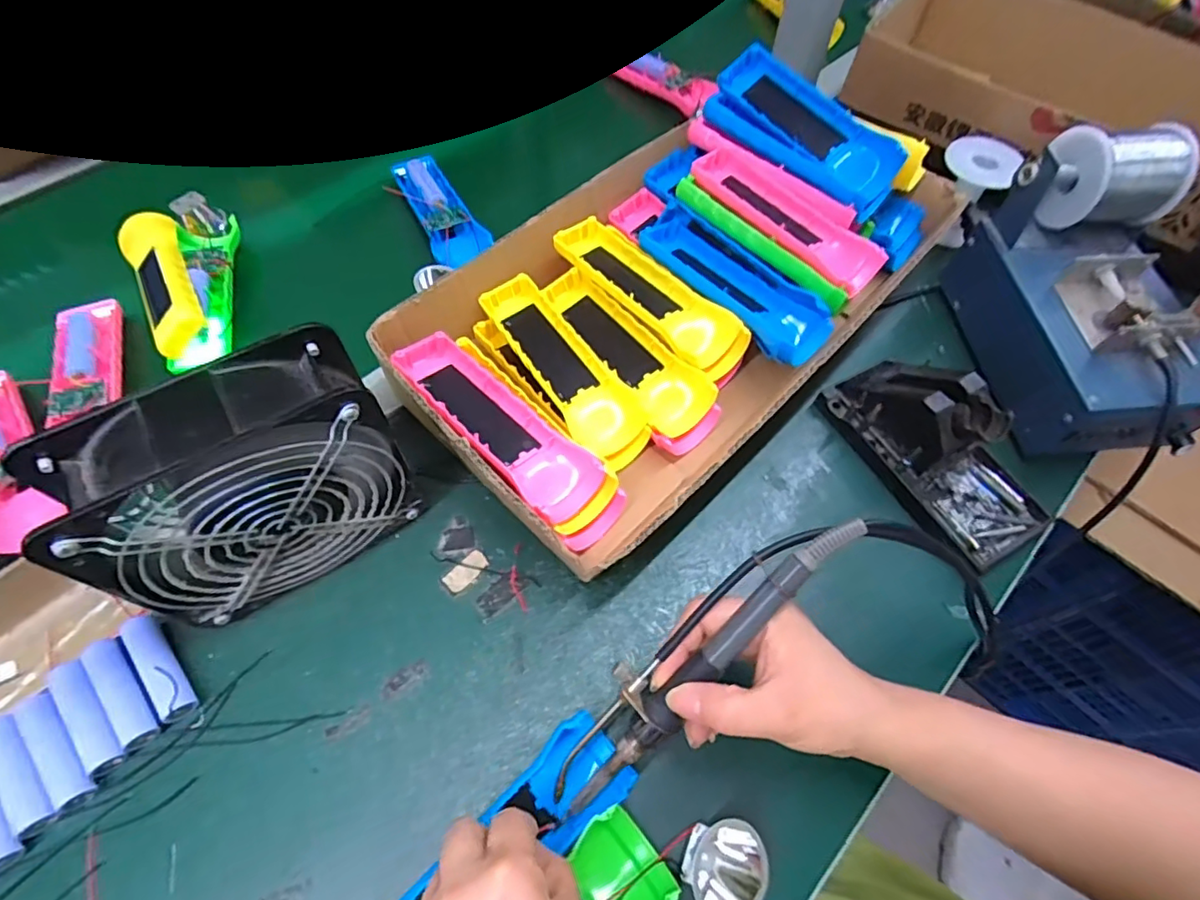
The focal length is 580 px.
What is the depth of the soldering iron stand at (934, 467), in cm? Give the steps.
Edge pixels: (874, 365), (1029, 541)
Actual size ≈ 15.9 cm
Size in pixels = sqrt((1029 - 874)^2 + (541 - 365)^2) = 235 px
Depth = focal length * actual size / size in pixels = 580 * 15.9 / 235 = 39.2 cm
